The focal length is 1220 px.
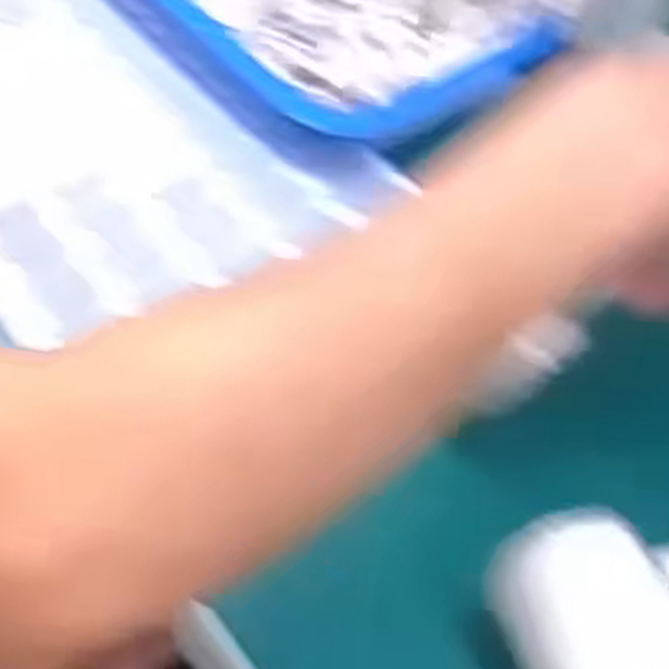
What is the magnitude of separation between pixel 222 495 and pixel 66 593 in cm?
4.8

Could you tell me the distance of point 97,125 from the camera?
582mm

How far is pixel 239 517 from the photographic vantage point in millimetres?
334

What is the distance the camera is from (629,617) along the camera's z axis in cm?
40.7

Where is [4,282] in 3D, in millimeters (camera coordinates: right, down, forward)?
(-143, -22, 518)

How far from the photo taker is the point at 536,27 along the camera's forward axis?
2.061 ft

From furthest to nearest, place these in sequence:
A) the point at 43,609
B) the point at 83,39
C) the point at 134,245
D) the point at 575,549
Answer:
1. the point at 83,39
2. the point at 134,245
3. the point at 575,549
4. the point at 43,609

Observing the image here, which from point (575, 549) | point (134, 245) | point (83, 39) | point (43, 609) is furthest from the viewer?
point (83, 39)

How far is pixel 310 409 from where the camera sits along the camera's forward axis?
33.9 centimetres

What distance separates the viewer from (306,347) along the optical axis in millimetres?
339

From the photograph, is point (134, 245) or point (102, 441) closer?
point (102, 441)

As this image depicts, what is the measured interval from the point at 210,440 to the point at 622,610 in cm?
15.6

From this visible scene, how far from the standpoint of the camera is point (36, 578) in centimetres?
31.5

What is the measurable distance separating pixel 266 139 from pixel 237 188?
1.23 inches

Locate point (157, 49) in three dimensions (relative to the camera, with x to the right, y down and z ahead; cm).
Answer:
(-8.8, -14.4, 60.4)

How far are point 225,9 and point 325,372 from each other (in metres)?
0.33

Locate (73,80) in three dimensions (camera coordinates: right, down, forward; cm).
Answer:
(-13.0, -12.7, 59.4)

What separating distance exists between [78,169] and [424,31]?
0.19 metres

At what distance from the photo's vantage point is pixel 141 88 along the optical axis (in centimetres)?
59.3

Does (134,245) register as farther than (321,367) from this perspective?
Yes

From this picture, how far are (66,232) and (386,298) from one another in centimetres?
24.5

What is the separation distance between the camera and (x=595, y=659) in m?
0.40
